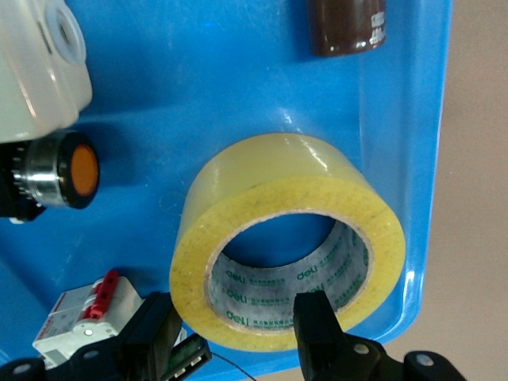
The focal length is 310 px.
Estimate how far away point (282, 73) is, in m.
0.133
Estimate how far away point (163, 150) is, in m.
0.146
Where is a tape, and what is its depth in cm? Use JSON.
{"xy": [268, 176], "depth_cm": 11.2}
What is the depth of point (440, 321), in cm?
24.5
